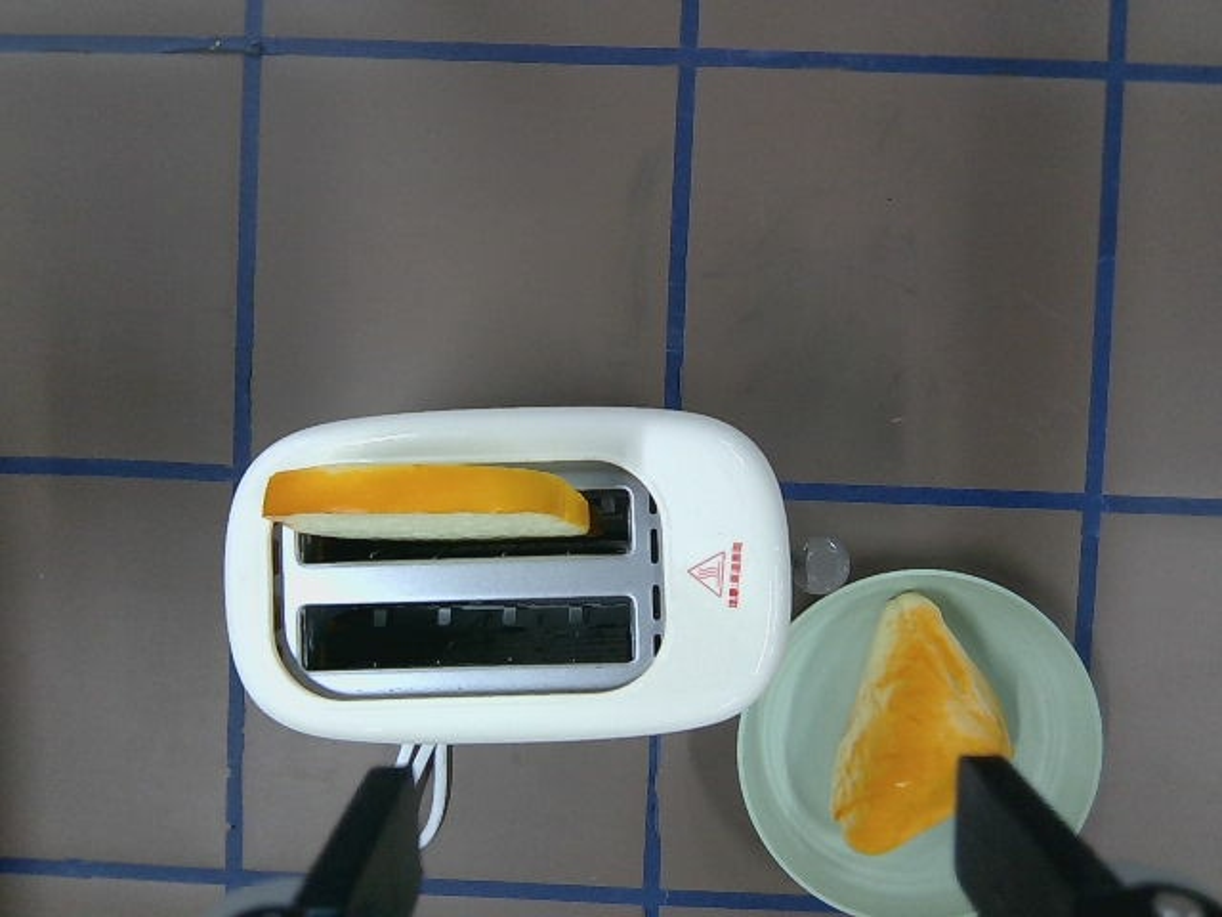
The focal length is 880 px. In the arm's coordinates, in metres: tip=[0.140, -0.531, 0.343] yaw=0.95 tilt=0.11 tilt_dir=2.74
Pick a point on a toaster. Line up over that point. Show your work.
Toaster: pixel (642, 625)
Where the gripper would land: (659, 612)
Gap right in the picture ≈ -0.007 m
Gap up in the picture ≈ -0.006 m
Picture right, in the arm's axes = (cos(yaw), sin(yaw)) = (cos(0.95), sin(0.95)) = (0.582, 0.813)
Picture up, in the arm's axes = (-sin(yaw), cos(yaw)) = (-0.813, 0.582)
Move = gap right × picture right + gap up × picture up = -0.007 × (0.582, 0.813) + (-0.006) × (-0.813, 0.582) = (0.001, -0.009) m
New position = tip + move = (0.140, -0.531) + (0.001, -0.009) = (0.141, -0.540) m
Distance to move = √(0.001² + (-0.009)²) = 0.009 m
Lined up before the move (within 0.02 m)? 0.009 < 0.02, so yes
